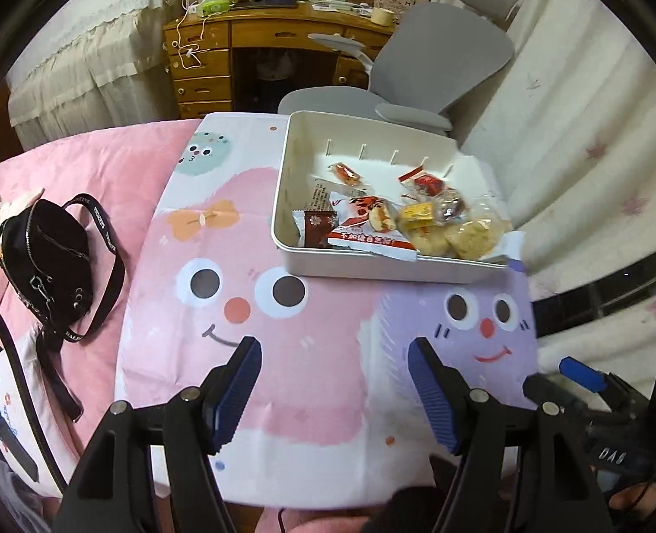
In this photo, does the brown packet at [316, 223] lie less than 600 millimeters from the point the shot was taken from? Return a boolean. Answer: True
In this photo, does the point at [521, 291] lie less than 200 millimeters from the point the shot was taken from? Return a boolean. Answer: False
In this photo, does the cartoon cloth at [304, 370] lie less than 170 millimeters from the point the shot was taken from? Return a boolean. Answer: False
In this photo, does the wooden desk at [212, 64] lie less than 500 millimeters from the point the shot was taken from? Return a boolean. Answer: False
In this photo, does the point at [213, 83] lie less than 500 millimeters from the point the shot was taken from? Return a boolean. Answer: False
In this photo, does the small yellow packet at [415, 213] lie less than 200 millimeters from the point the shot was taken from? Return a boolean. Answer: False
If you stretched a string from the grey chair at [441, 64] straight to the point at [404, 120], how long would it be? Answer: About 352 millimeters
In this photo, does the point at [132, 363] lie less than 540 millimeters from the point the shot was taken from? Return a boolean. Answer: True
